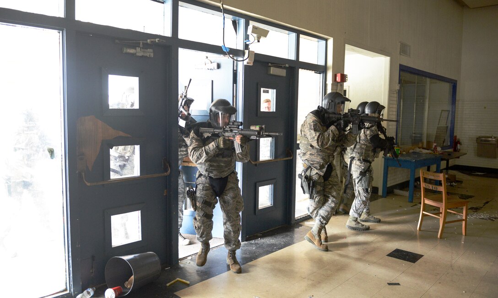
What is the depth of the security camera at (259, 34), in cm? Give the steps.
Edge pixels: (247, 30), (267, 37)
Physical size ≈ 24.0 cm
Size in pixels = sqrt((267 - 247)^2 + (37 - 30)^2) = 21 px
Focal length ≈ 370 px
Depth = focal length * physical size / size in pixels = 370 * 24.0 / 21 = 422.9 cm
